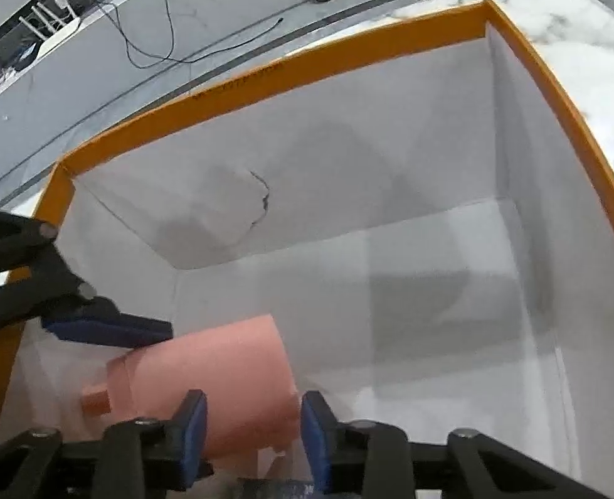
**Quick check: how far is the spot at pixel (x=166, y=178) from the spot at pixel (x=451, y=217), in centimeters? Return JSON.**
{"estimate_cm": 15.0}

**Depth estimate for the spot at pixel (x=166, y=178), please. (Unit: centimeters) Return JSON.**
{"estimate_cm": 22.8}

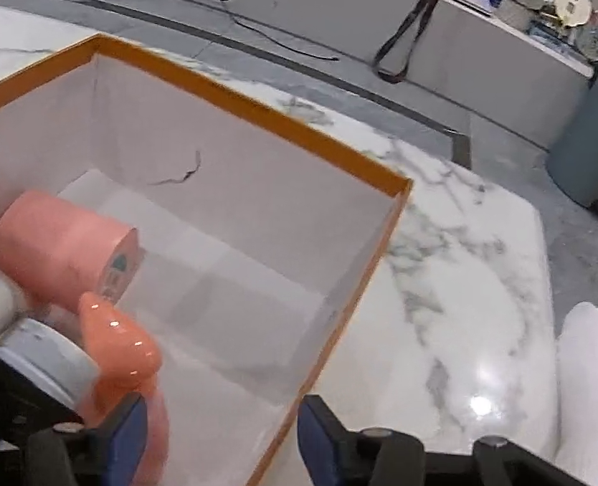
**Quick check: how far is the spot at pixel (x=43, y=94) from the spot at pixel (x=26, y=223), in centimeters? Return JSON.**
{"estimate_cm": 7.8}

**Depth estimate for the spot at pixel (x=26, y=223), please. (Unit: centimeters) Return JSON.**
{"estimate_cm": 26.3}

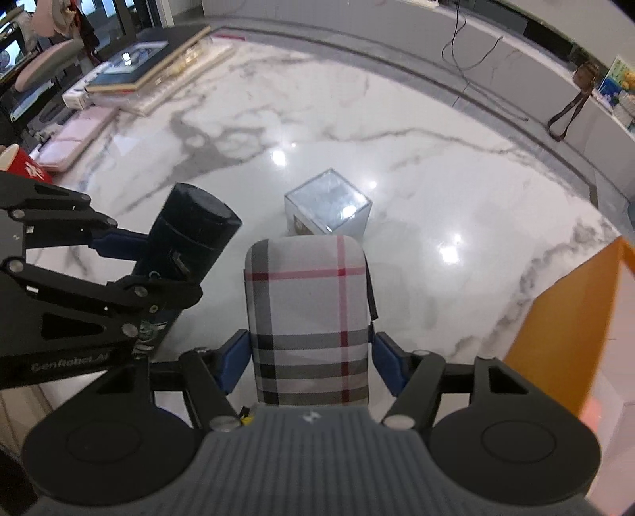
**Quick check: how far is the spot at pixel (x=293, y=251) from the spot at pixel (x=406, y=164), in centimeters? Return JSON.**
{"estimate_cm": 20.0}

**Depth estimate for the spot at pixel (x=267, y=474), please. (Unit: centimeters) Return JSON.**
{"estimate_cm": 4.0}

